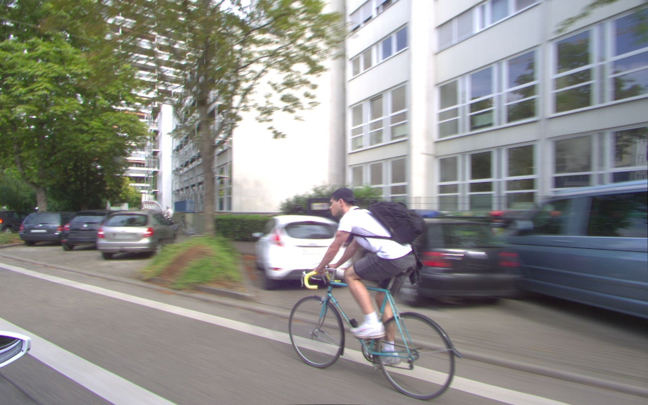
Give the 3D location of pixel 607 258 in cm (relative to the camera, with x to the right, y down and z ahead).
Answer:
(385, 64, 450)

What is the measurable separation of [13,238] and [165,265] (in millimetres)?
12714

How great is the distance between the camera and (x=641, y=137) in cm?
1250

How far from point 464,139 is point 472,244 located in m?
12.5

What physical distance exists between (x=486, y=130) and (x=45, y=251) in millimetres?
18638

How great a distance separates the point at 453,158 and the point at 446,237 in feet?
57.0

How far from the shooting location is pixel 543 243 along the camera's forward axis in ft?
18.2

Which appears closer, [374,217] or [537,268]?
[374,217]

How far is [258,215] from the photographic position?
58.2 feet

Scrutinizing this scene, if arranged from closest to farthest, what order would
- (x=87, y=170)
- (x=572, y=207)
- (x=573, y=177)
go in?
(x=572, y=207) < (x=573, y=177) < (x=87, y=170)

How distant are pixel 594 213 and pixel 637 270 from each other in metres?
1.06

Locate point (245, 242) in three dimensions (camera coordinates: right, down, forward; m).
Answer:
(-3.66, 1.49, 15.39)

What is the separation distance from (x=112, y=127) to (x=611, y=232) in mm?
20590

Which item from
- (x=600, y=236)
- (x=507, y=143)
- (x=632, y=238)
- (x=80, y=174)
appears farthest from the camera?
(x=80, y=174)

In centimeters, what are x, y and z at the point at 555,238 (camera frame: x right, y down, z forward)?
(373, 46, 535)

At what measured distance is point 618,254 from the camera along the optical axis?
4.40 metres

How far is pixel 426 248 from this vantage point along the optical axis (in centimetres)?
263

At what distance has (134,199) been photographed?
153ft

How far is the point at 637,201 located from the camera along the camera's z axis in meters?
4.32

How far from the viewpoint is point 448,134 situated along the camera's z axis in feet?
60.0

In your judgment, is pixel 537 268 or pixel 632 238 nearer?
pixel 632 238

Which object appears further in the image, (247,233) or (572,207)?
(247,233)

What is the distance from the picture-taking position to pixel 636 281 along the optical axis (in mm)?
4154
